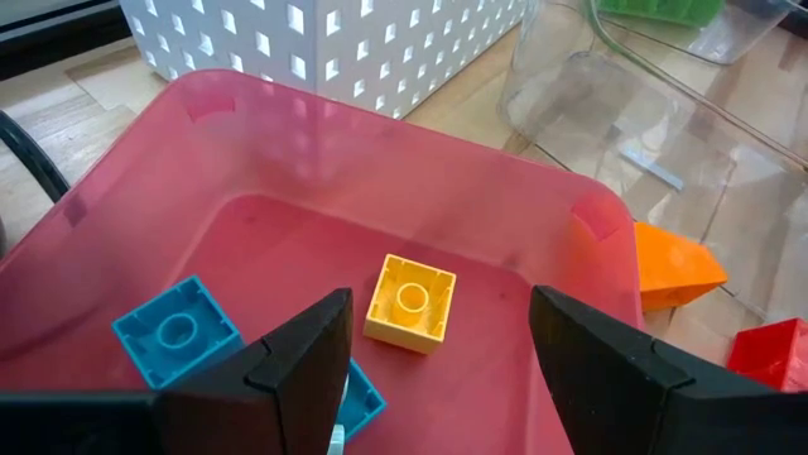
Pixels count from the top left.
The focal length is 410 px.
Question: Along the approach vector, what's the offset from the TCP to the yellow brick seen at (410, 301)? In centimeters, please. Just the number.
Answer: 5.6

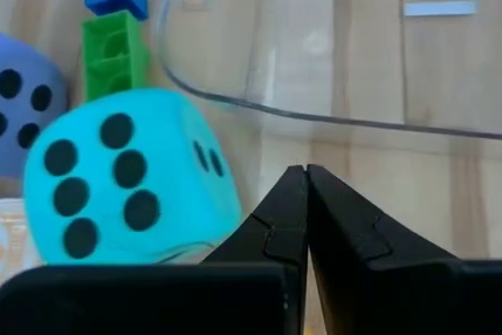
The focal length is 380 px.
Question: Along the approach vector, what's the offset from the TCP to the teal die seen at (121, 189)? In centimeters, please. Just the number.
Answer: 4.8

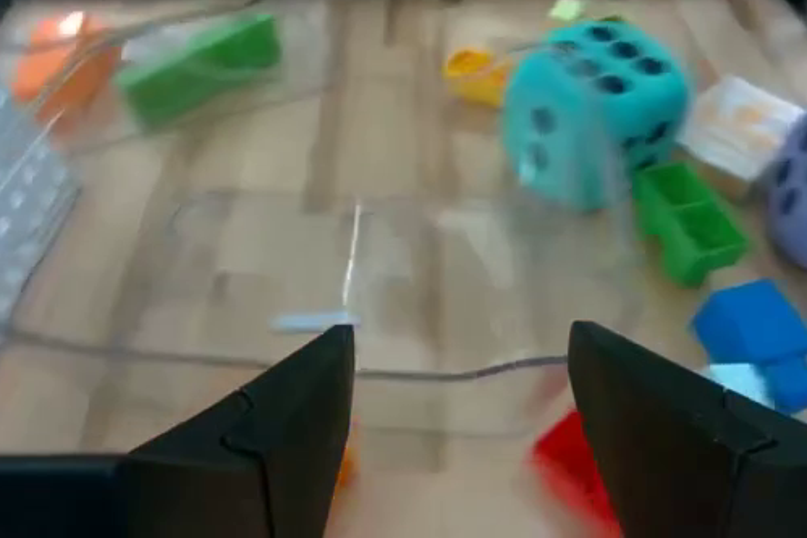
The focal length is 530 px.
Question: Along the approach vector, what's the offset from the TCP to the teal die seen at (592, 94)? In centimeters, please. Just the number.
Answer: 18.8

